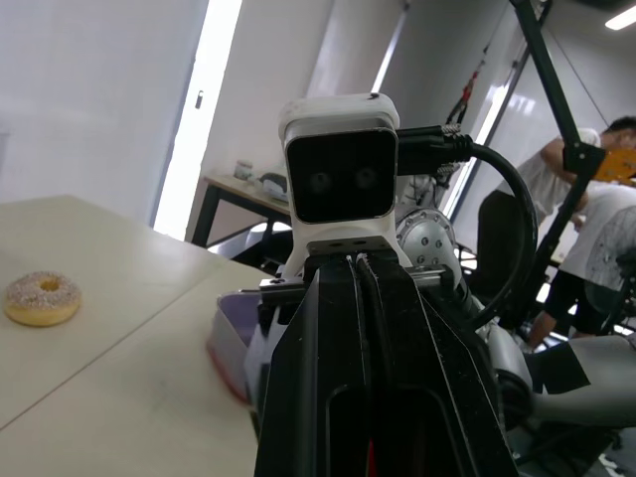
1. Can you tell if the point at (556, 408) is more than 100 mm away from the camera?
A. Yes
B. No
A
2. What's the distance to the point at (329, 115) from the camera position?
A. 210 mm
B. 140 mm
B
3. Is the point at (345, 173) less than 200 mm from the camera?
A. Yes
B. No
A
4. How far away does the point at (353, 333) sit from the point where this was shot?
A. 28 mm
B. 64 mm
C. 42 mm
B
